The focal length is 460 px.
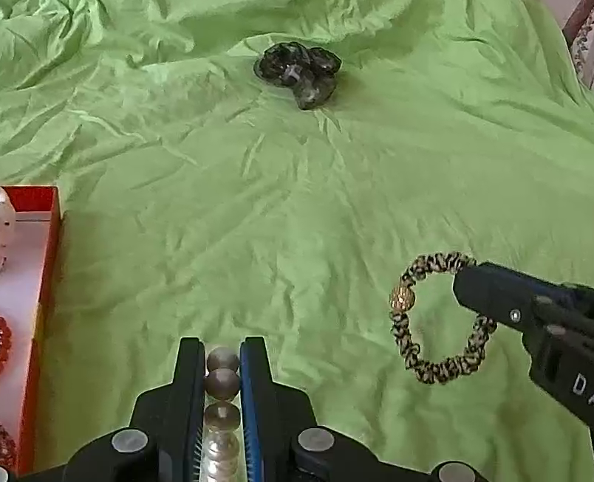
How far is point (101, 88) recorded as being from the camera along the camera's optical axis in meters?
0.479

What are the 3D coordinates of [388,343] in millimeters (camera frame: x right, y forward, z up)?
(60, 281, -65)

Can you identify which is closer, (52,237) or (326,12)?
(52,237)

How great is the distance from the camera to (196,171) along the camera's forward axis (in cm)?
38.1

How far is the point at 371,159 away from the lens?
44.0 cm

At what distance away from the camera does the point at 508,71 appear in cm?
56.9

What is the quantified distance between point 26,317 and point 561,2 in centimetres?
97.0

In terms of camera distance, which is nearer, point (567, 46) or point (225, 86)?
point (225, 86)

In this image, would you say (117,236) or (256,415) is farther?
(117,236)

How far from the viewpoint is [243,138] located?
1.415ft

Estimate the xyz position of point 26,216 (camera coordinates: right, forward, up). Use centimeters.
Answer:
(-19.8, 29.2, 1.8)

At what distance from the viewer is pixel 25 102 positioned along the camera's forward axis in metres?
0.432

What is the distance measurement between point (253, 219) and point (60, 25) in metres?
0.407

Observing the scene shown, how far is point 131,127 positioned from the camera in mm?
418

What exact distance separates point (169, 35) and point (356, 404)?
1.662ft

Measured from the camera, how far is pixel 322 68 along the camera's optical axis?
50.6cm

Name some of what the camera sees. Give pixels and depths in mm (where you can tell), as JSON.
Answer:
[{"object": "tie", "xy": [438, 324]}, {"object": "green bedsheet", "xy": [227, 184], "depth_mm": 376}, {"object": "dark green scrunchie", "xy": [298, 73], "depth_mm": 485}, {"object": "pearl bracelet", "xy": [222, 449]}]

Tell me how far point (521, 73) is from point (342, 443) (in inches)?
25.73
